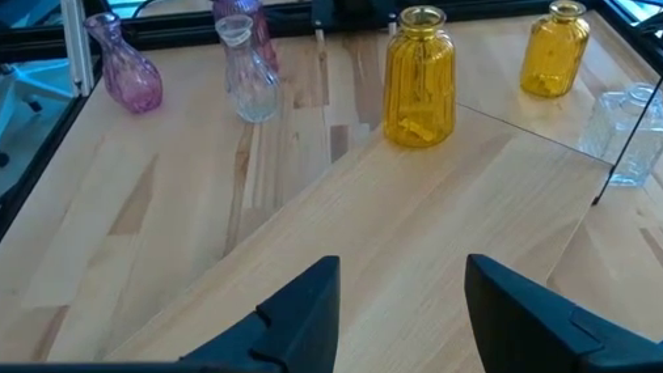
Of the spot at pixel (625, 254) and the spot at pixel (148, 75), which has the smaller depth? The spot at pixel (625, 254)
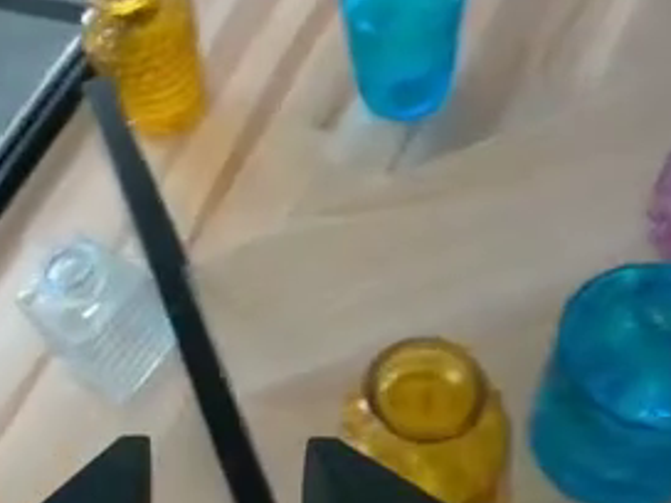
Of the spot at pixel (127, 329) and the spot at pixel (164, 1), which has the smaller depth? The spot at pixel (127, 329)
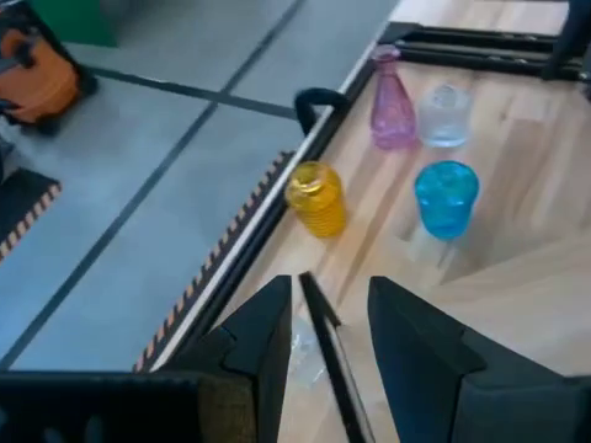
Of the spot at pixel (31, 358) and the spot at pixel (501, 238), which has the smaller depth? The spot at pixel (501, 238)
